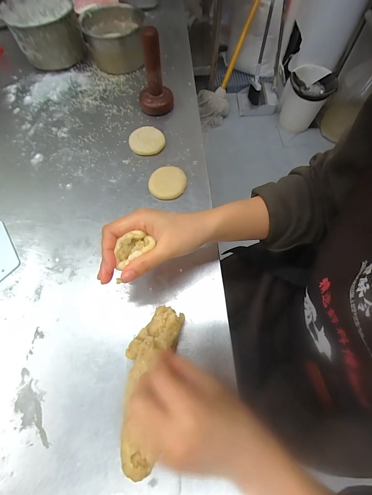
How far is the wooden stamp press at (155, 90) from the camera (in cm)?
44.3
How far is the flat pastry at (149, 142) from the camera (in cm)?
44.8
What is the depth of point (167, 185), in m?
0.398
